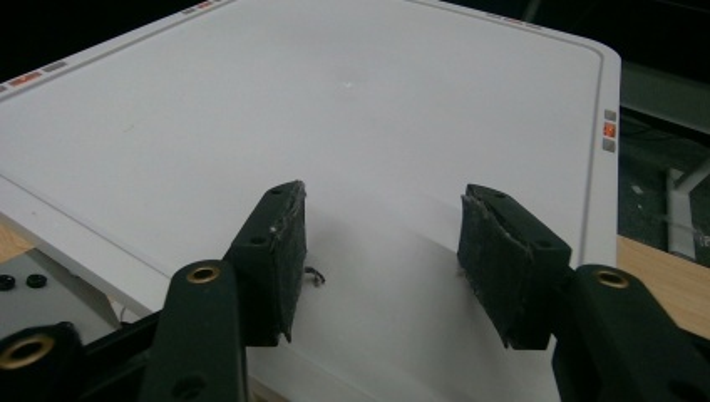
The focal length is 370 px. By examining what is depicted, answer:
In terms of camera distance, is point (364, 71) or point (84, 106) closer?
point (84, 106)

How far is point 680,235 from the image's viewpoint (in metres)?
1.103

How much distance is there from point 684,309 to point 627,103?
1333 mm

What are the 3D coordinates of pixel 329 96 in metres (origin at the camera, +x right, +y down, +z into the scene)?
(-0.012, -0.049, 0.170)

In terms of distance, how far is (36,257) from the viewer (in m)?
0.290

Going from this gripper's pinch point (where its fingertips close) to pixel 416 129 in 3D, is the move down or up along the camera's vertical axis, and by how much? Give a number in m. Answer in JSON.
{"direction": "up", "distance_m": 0.037}

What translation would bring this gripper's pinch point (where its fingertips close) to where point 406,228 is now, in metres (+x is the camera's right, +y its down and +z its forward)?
(0.008, 0.003, 0.008)

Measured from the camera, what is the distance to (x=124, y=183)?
0.125 metres

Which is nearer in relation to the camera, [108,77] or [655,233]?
[108,77]

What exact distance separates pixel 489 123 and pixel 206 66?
14.0 centimetres

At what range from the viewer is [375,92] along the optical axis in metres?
0.174

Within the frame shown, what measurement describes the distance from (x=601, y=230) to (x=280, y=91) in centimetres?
14.1

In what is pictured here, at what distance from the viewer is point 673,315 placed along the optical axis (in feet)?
0.958

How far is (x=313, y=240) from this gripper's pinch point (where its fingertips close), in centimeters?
2.2

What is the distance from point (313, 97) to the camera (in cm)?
16.8

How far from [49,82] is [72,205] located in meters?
0.084

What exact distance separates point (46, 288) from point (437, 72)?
0.317 m

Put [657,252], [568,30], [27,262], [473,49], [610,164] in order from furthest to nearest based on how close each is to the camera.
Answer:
[568,30] → [657,252] → [27,262] → [473,49] → [610,164]

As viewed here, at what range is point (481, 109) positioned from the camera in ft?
0.558

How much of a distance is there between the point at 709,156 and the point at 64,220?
1783mm

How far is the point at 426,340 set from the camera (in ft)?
0.311

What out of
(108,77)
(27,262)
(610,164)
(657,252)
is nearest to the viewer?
(610,164)

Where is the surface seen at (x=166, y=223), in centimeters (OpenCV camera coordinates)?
(-5.9, 0.7, 11.5)

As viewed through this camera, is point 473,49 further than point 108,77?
Yes

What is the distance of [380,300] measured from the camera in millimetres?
102

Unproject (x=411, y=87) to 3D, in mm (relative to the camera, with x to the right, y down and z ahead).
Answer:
(28, -56, 179)

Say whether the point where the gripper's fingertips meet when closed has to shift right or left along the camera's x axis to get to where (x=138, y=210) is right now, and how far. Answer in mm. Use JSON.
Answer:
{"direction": "left", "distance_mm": 79}
